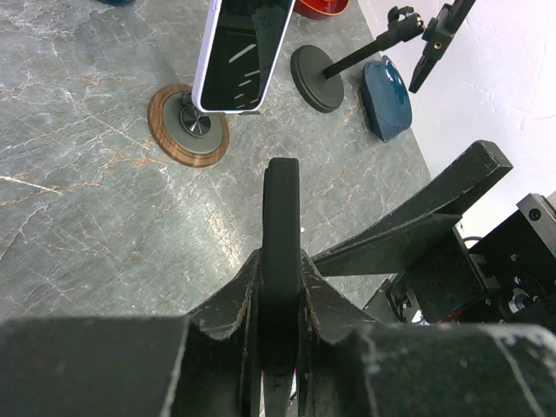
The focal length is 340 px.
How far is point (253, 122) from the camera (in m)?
0.436
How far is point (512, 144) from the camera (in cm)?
69.9
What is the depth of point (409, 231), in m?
0.188
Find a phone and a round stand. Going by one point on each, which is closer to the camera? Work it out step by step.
Phone: pixel (244, 29), depth ~ 27.1 cm
Round stand: pixel (323, 93), depth ~ 53.2 cm
Comparison: 27.1 < 53.2
Closer to the camera: phone
